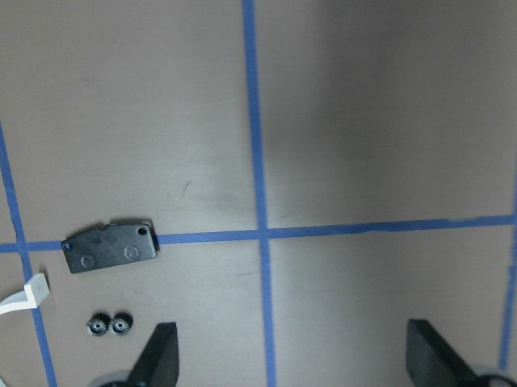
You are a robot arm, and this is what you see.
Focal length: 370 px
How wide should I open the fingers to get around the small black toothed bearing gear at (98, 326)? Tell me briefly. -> About 1.0 inches.
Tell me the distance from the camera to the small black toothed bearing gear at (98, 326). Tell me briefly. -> Estimated at 15.5 inches.
